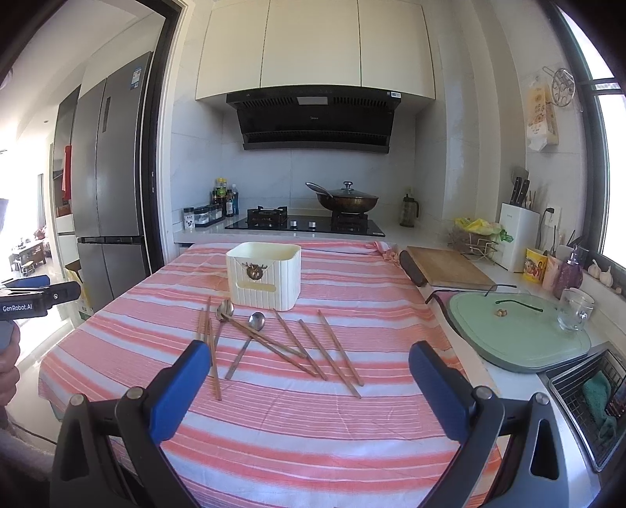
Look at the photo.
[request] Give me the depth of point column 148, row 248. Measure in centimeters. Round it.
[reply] 102
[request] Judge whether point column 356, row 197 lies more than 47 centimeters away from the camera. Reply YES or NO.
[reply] YES
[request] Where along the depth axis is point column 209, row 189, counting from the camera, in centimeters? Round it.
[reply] 136
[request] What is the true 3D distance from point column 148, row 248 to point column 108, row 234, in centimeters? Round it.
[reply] 39
